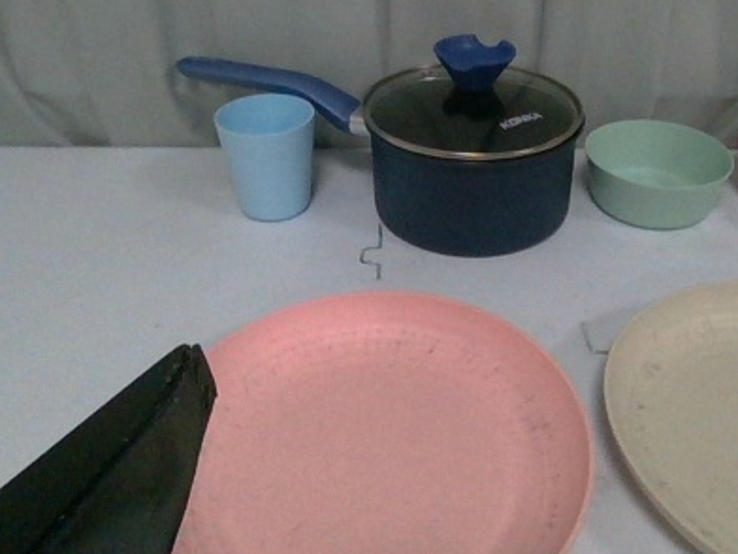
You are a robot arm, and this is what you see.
left/right + up/down from the gripper axis to the pink plate at (396, 479)
Report lengths in cm.
left: 2.7, then down: 25.7

left/right + up/down from the gripper axis to the beige plate at (714, 372)
Report lengths in cm.
right: 16.1, then down: 24.6

How far does the arm still need to advance before the fingertips are even with the beige plate at (714, 372)? Report lengths in cm.
25.6

In the direction the gripper is pointing, how far off is the pink plate at (396, 479)? Report lengths in cm.
18.9

